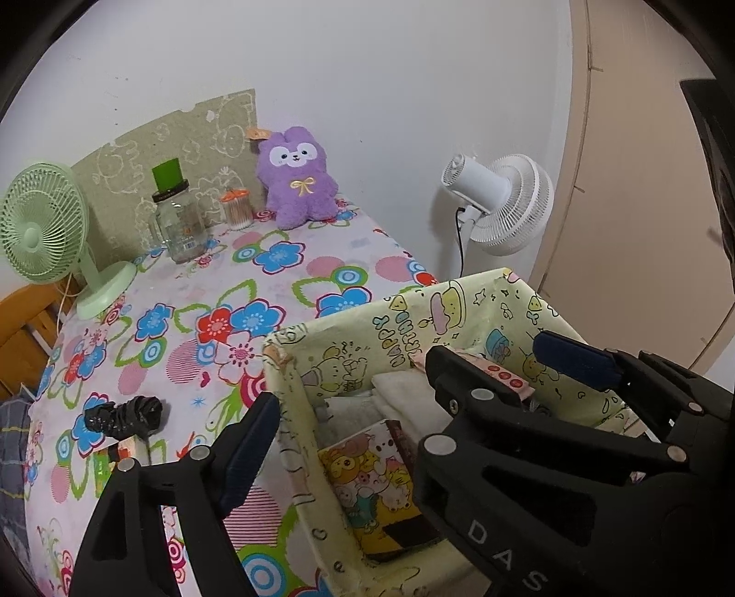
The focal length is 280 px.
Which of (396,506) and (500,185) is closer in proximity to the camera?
(396,506)

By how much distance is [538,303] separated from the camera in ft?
0.597

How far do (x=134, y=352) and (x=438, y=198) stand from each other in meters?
0.799

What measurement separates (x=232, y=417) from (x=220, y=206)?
486mm

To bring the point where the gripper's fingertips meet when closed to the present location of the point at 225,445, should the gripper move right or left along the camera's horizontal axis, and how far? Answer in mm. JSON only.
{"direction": "left", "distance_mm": 48}

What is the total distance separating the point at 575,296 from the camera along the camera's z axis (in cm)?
94.5

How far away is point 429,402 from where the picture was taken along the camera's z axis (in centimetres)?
16.6

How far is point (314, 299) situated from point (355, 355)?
162 millimetres

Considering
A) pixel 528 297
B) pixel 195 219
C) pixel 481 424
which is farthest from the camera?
pixel 195 219

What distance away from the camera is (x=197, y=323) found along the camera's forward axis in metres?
0.311

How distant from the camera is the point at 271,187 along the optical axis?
1.482ft

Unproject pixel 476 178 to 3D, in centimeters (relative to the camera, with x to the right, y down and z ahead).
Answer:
(23.8, -32.2, 54.8)

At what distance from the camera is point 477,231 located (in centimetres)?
66.0

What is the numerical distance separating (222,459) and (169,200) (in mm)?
466

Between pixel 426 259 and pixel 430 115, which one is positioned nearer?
pixel 430 115

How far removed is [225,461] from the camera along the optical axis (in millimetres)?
70

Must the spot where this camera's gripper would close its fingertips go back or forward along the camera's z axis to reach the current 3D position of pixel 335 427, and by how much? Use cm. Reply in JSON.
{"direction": "forward", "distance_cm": 6.2}

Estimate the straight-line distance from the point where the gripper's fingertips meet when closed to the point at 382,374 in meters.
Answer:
0.075

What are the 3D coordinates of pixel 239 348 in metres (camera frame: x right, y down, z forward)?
(-0.142, 0.029, 0.283)

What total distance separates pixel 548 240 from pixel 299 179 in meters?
1.040

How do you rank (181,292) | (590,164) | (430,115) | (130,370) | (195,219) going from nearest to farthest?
1. (130,370)
2. (181,292)
3. (195,219)
4. (430,115)
5. (590,164)

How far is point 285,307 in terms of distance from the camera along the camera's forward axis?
327 mm

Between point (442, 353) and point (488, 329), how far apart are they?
0.149m

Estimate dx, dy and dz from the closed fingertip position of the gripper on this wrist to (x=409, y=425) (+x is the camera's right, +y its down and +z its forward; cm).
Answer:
(2.3, 2.6, 2.6)

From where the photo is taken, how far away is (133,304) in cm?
35.1

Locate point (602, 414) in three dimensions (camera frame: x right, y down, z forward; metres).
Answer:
(0.156, 0.063, 0.135)

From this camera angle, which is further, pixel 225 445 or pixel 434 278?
pixel 434 278
